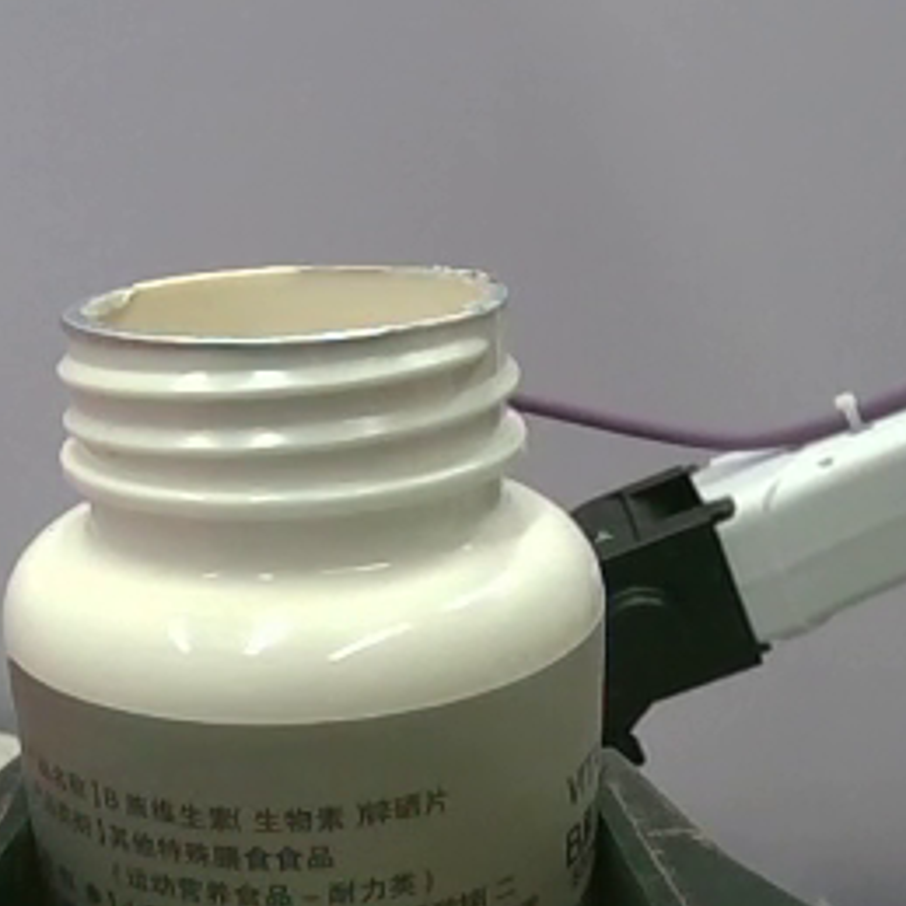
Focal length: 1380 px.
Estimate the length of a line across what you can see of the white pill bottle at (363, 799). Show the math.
True size ≈ 4.5 cm
Endpoints: (29, 799), (592, 799)
Apparent size = 592 − 29 = 563 px
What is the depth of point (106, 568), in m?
0.10
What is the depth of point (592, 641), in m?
0.11
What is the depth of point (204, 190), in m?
0.87
